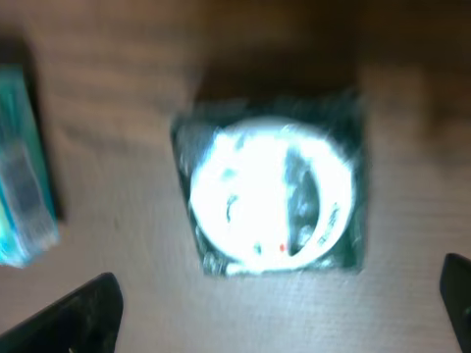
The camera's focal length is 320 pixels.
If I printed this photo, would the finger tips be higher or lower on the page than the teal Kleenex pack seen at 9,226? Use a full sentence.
In the photo, the finger tips appear lower than the teal Kleenex pack seen at 9,226.
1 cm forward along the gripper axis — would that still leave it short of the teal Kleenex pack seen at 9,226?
Yes.
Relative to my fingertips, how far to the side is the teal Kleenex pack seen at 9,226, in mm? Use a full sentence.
The side-to-side move that centers the gripper on the teal Kleenex pack seen at 9,226 is 101 mm to the left.
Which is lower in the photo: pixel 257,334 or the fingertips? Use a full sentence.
In the photo, pixel 257,334 appears lower than the fingertips.
